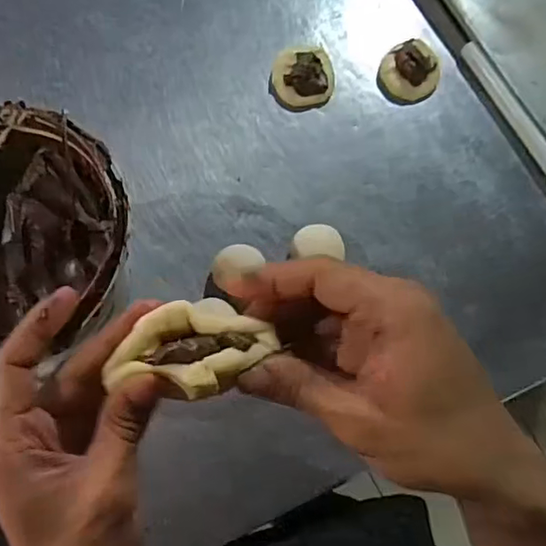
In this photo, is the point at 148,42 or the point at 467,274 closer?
the point at 467,274

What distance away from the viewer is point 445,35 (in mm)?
713

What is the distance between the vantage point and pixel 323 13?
714 millimetres

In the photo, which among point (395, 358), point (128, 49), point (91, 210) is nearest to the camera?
point (395, 358)

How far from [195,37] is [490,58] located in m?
0.351

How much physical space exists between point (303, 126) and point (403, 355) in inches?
19.22

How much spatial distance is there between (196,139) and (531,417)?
4.240 feet

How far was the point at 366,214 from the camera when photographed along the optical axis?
2.096 ft

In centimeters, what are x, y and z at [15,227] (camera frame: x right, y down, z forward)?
(-23.8, -4.2, 50.1)

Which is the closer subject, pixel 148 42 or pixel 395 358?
pixel 395 358

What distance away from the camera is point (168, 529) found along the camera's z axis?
52.0 centimetres

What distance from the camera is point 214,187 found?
0.640 metres

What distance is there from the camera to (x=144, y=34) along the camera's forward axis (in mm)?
697

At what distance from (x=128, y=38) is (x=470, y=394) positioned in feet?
2.043

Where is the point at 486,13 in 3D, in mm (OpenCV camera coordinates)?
(256, -313, 724)

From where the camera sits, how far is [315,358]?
0.287m

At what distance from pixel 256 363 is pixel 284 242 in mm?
381

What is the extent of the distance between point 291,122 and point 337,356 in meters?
0.448

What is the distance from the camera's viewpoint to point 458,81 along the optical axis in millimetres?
687

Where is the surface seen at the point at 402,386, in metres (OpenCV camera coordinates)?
(0.052, 0.047, 0.234)

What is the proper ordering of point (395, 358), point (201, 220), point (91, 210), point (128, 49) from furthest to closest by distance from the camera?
point (128, 49) → point (201, 220) → point (91, 210) → point (395, 358)

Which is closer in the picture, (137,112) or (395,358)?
(395,358)

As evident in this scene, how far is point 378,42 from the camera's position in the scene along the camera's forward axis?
70.7cm
